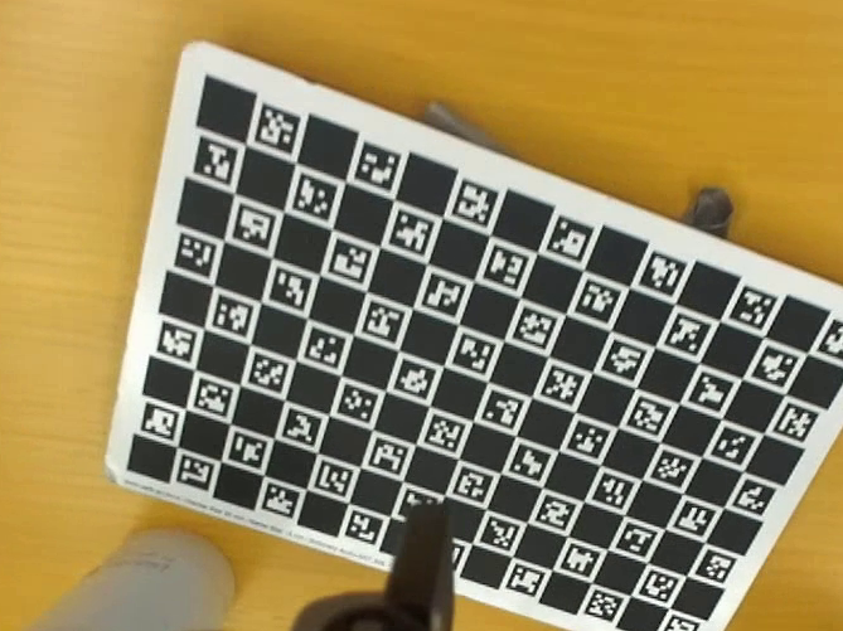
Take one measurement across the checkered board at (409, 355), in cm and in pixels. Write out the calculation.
Real size ≈ 29.8 cm
Opposite edges: (144, 256), (797, 500)
Apparent size = √((797 − 144)² + (500 − 256)²) = 697 px
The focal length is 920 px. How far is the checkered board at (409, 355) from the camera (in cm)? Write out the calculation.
Depth = focal length × real size ÷ apparent size = 920 × 29.8 ÷ 697 = 39.3 cm
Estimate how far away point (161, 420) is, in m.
0.409
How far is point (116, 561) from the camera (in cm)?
41.1
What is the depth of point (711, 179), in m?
0.376
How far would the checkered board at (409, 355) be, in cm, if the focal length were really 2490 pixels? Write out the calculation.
Depth = focal length × real size ÷ apparent size = 2490 × 29.8 ÷ 697 = 106.5 cm
